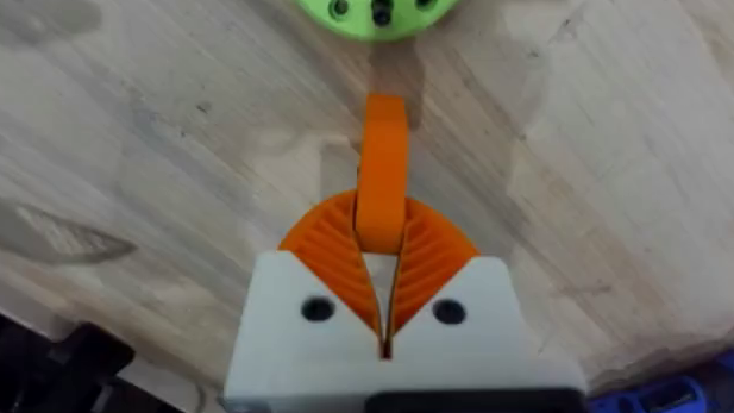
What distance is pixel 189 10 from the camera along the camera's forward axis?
0.214m

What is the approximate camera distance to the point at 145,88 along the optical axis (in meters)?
0.235

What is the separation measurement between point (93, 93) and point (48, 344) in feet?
0.708

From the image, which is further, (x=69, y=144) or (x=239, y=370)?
(x=69, y=144)

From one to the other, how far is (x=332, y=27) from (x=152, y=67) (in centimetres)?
10.2

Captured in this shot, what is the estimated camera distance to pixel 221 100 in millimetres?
237

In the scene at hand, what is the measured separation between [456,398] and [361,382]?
0.96 inches

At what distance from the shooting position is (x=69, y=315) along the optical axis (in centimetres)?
32.8

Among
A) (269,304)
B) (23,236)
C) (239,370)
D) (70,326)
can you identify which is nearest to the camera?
(239,370)

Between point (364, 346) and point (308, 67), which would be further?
point (308, 67)

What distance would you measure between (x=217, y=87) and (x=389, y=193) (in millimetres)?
119

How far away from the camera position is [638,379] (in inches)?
13.58

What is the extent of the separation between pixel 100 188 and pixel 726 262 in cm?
40.2

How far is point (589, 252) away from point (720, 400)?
0.503 ft

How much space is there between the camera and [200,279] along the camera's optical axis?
1.000ft

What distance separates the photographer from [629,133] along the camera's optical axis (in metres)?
0.239

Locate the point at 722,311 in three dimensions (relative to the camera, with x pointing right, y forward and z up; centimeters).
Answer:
(25.1, 30.5, -7.4)

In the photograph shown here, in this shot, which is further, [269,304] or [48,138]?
[48,138]

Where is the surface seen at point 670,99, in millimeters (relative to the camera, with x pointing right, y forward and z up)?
(161, 228, 57)

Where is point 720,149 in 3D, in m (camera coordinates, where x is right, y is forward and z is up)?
(0.199, 0.242, 0.032)

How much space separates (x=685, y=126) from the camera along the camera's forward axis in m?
0.236

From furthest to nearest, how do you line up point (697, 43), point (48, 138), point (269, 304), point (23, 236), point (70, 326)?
1. point (70, 326)
2. point (23, 236)
3. point (48, 138)
4. point (697, 43)
5. point (269, 304)

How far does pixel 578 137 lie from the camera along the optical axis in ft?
0.791
